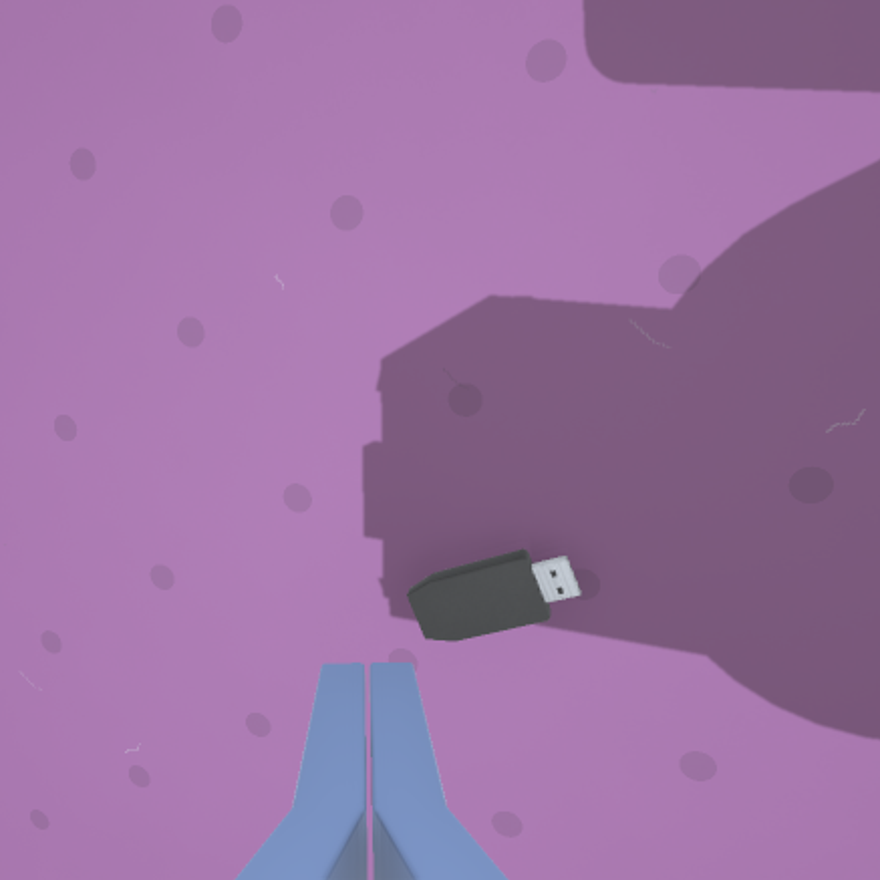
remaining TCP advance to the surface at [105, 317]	1.9 inches.
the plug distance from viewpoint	5.0 inches.
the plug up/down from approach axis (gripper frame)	0.4 inches up.
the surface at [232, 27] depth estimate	4.9 inches.
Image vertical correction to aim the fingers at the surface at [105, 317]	Up.
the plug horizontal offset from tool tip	1.0 inches right.
